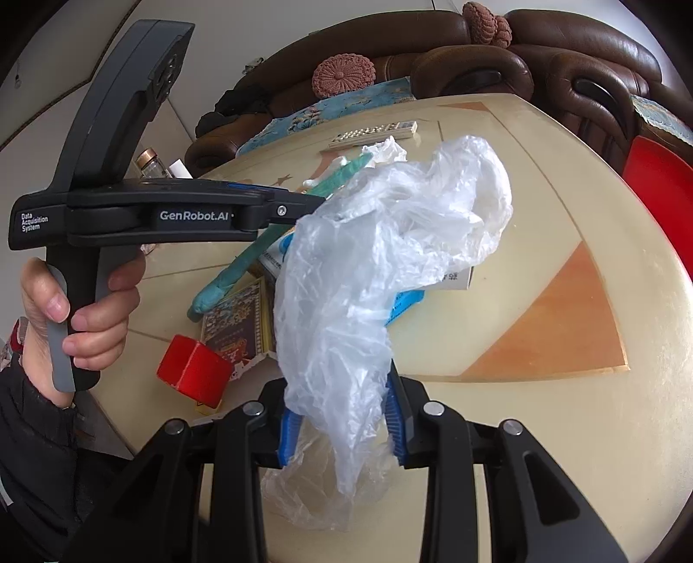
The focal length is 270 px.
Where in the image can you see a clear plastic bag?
[381, 260]

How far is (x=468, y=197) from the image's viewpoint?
0.302ft

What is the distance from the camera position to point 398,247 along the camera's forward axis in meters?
0.089

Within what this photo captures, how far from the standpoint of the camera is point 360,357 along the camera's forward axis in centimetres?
8.1

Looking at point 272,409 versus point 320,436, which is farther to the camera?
point 320,436

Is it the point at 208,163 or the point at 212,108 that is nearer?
the point at 208,163

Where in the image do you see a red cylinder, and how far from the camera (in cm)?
(194, 373), 11.6 cm

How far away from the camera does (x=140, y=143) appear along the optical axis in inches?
64.20

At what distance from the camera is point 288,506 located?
0.098 meters

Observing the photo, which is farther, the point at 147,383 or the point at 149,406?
the point at 147,383

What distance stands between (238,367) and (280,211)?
0.296 ft

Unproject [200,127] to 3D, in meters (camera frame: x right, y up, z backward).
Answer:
(-0.865, 1.002, -1.210)

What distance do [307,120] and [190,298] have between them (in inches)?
42.83

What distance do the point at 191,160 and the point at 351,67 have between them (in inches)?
42.84

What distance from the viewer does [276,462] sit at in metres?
0.060

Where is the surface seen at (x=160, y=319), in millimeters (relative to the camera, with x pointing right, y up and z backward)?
(-212, -31, -255)

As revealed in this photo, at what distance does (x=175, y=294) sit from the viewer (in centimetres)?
27.8

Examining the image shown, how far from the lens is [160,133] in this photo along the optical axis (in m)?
1.776

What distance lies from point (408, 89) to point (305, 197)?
3.621 feet
